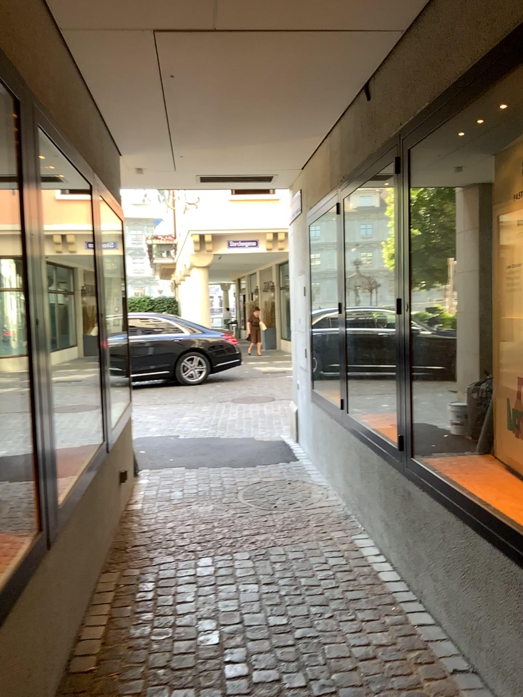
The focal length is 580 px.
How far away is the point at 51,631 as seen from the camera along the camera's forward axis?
211cm

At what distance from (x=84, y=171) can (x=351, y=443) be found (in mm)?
2283

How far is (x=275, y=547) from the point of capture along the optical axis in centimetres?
336

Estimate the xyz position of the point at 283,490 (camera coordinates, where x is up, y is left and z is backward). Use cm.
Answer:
(-108, -16, -439)

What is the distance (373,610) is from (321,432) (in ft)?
6.26

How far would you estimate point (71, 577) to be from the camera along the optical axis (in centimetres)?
246

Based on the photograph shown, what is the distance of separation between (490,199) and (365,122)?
0.91 metres

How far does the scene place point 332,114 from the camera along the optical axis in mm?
3604

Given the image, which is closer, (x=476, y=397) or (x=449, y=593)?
(x=449, y=593)

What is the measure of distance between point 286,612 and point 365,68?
8.76ft

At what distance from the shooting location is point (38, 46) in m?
2.13

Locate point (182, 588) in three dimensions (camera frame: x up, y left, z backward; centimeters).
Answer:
(-120, 40, -290)

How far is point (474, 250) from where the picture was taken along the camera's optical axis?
277 centimetres

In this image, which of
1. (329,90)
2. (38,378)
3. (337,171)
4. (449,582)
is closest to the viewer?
(38,378)

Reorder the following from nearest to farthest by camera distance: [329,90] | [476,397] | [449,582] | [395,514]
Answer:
[449,582] < [476,397] < [395,514] < [329,90]

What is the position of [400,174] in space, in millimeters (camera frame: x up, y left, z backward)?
(855, -684, -2891)

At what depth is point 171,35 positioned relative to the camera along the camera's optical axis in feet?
8.39

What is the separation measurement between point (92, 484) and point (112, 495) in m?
0.54

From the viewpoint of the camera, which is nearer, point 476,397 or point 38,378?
point 38,378

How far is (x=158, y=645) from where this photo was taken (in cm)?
243

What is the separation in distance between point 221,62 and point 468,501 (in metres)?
2.28

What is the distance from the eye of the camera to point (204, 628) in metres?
2.53

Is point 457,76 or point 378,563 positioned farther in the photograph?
point 378,563
